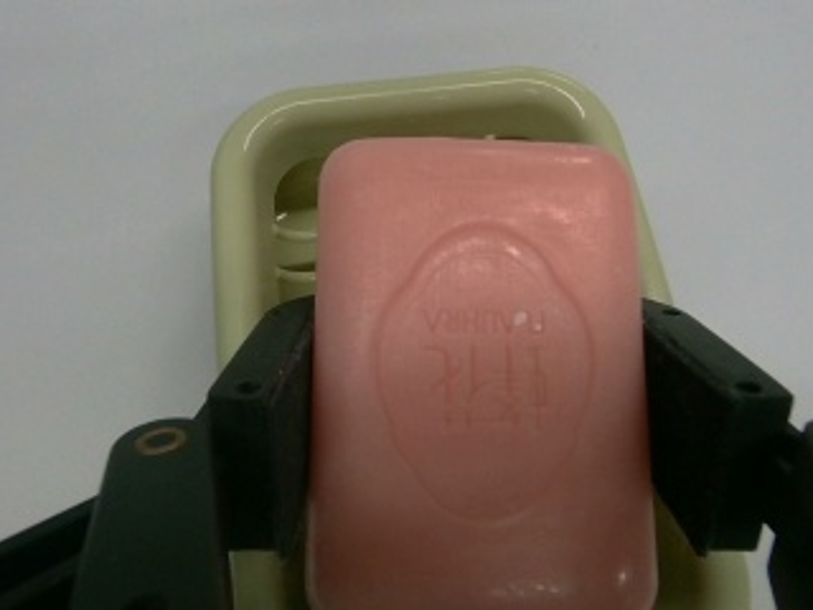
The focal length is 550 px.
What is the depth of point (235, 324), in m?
0.09
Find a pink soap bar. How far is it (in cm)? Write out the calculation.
Location: (481, 504)
Edges: (316, 374), (641, 374)
Apparent size = 641 − 316 = 325 px
Actual size ≈ 4.7 cm
Distance from the camera = focal length × actual size / apparent size = 550 × 4.7 / 325 = 8.0 cm
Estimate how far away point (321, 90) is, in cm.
11.4
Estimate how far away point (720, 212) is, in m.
0.15
